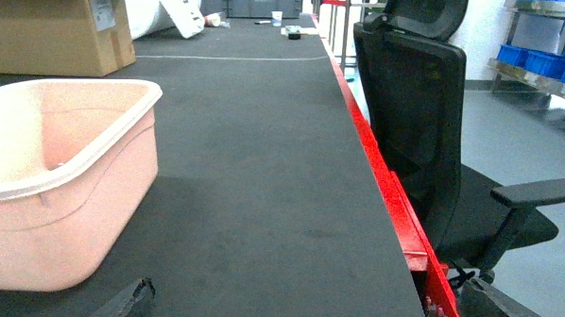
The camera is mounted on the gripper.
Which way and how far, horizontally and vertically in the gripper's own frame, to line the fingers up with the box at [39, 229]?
Left 0.210 m / down 0.109 m.
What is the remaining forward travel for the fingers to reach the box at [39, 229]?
0.189 m.
